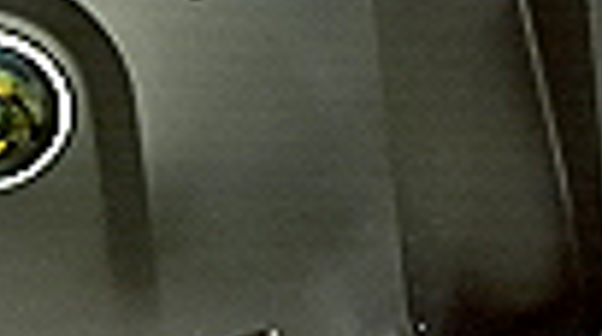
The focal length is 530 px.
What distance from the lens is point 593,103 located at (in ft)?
1.19

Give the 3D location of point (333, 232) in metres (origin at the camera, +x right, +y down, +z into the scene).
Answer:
(0.016, 0.031, 0.253)

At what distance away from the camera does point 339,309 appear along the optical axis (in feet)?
0.83

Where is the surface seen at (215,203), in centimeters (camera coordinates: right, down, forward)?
(-3.5, 1.5, 22.4)

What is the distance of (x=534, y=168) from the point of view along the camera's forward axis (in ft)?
1.23

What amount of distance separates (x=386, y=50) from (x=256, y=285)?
169mm

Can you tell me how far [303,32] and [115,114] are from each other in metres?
0.09

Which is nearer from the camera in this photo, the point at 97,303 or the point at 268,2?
the point at 97,303

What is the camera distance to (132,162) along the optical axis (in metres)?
0.20

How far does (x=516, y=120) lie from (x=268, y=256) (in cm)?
22.8

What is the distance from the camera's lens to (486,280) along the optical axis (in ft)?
1.12

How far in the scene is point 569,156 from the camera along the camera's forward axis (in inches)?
15.00

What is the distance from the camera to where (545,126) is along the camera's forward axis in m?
0.39

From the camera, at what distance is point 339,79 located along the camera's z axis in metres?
0.26

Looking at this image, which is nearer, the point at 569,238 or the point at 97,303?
the point at 97,303

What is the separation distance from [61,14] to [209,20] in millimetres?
57

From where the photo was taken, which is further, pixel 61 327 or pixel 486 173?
pixel 486 173

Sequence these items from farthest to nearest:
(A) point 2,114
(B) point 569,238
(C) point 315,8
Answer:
(B) point 569,238, (C) point 315,8, (A) point 2,114

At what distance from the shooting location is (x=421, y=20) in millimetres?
339

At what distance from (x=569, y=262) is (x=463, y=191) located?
120 millimetres

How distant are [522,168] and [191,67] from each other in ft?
0.84

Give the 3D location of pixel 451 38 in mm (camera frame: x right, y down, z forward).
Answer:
(102, -88, 349)

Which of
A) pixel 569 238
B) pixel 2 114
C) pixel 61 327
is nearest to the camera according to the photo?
pixel 2 114
